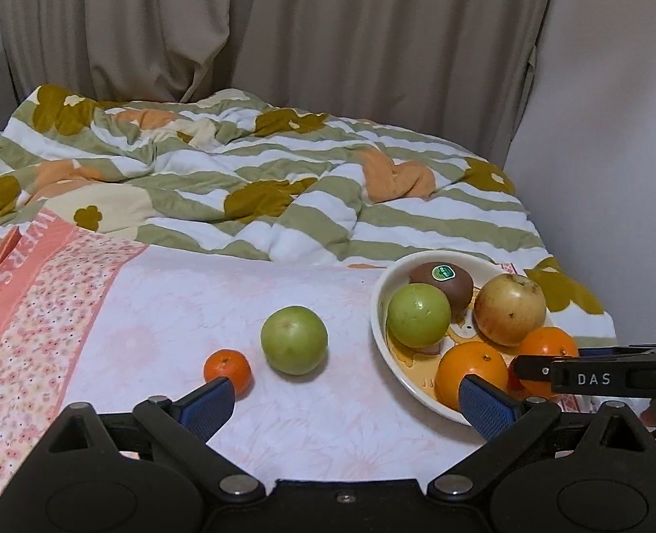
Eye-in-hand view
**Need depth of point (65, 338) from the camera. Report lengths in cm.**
27.1 centimetres

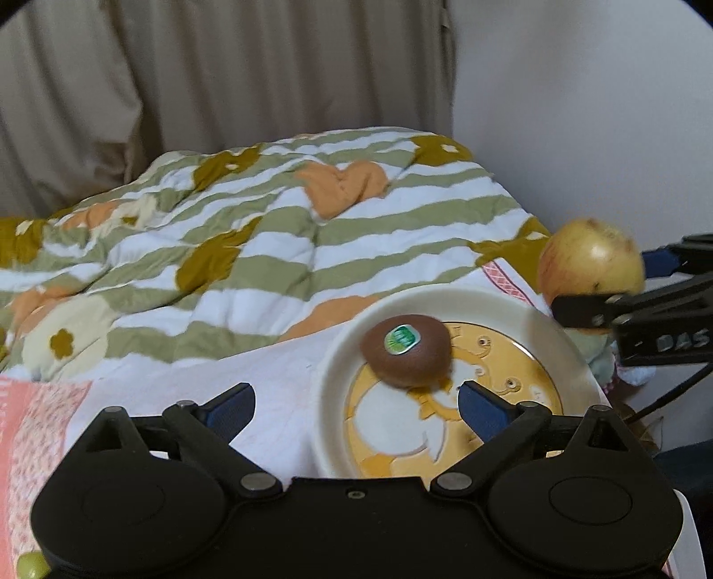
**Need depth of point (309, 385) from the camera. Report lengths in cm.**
24.7 centimetres

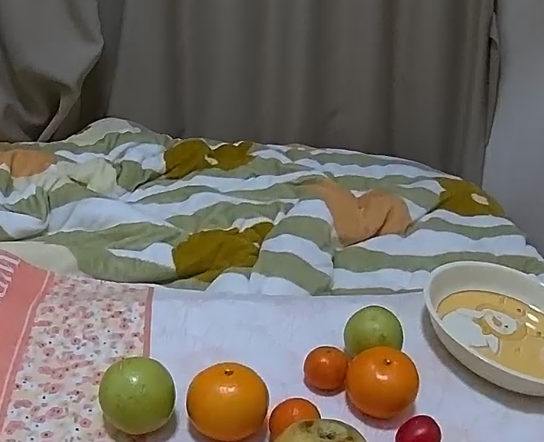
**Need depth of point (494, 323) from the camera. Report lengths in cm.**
56.1 centimetres

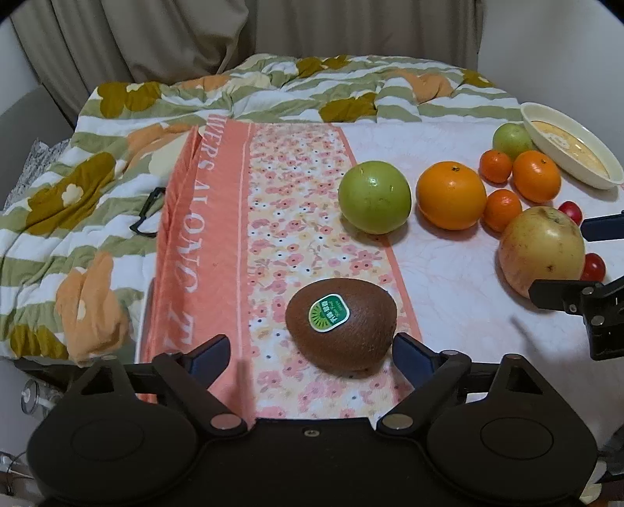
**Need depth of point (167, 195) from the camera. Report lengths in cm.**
24.0 centimetres

